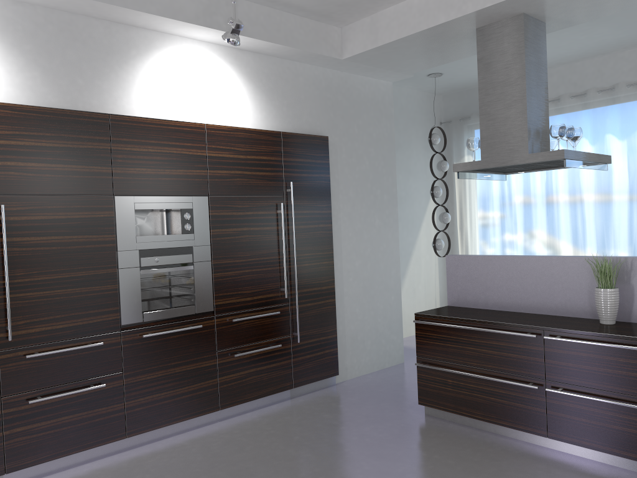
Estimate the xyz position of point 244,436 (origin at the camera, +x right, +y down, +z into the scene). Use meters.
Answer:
(-0.58, 1.54, 4.29)

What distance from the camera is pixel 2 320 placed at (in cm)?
355

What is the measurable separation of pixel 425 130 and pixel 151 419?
18.5 feet

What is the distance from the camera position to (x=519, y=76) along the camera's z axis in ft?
14.3

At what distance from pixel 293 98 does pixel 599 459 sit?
386 cm

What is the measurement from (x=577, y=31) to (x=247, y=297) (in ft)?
14.2

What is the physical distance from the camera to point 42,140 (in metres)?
3.73

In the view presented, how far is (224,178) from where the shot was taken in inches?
184

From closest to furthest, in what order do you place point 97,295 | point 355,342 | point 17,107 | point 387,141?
point 17,107 < point 97,295 < point 355,342 < point 387,141

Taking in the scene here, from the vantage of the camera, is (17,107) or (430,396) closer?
(17,107)

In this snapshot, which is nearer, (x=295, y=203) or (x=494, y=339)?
(x=494, y=339)

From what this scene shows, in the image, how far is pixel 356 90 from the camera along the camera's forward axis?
5.87 metres

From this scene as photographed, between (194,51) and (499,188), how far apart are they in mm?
4752

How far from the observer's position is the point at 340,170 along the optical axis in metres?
5.70

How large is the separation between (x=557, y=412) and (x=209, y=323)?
2.69 meters

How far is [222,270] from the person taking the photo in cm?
466

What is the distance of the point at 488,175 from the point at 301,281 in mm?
2027

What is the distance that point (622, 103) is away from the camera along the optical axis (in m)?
6.42

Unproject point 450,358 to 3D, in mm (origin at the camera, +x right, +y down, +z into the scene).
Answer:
(1036, 938, 4323)

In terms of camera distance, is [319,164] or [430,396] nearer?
[430,396]

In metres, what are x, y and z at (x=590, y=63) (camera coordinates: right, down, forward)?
(3.33, -2.16, 6.77)

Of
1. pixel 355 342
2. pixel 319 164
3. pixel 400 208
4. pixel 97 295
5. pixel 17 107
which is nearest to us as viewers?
pixel 17 107

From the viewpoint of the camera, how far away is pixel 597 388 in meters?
3.51
